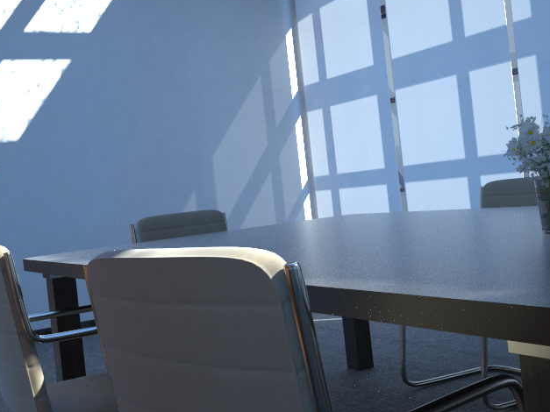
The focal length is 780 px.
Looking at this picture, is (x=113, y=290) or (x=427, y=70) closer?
(x=113, y=290)

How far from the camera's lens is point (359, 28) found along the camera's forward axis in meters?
6.60

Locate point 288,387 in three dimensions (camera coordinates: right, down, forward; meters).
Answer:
(0.02, 0.24, 1.06)

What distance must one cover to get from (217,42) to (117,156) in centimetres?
144

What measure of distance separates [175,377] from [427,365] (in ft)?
9.99

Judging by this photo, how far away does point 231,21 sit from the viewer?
7.11 metres

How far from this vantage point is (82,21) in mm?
6374

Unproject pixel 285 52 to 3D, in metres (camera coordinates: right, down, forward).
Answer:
(0.10, -1.47, 7.41)

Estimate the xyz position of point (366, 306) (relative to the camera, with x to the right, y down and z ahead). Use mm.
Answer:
(153, 169, 1313)

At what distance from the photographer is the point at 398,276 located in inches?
57.1

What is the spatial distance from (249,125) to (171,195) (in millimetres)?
1023

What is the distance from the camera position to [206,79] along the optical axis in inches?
274

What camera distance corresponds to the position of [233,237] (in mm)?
3307

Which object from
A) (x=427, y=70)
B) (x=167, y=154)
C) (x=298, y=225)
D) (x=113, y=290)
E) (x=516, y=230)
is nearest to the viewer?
(x=113, y=290)

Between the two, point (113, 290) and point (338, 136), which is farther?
point (338, 136)

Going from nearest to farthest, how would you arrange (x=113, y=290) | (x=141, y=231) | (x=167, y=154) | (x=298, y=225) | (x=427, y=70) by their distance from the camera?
(x=113, y=290) → (x=298, y=225) → (x=141, y=231) → (x=427, y=70) → (x=167, y=154)

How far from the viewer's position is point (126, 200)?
21.4 ft

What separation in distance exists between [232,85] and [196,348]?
6092 mm

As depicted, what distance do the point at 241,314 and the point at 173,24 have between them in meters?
6.05

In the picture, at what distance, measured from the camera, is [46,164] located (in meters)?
6.19

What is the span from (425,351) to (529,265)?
10.0 feet

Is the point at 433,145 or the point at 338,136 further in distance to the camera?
the point at 338,136

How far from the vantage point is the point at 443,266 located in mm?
1523
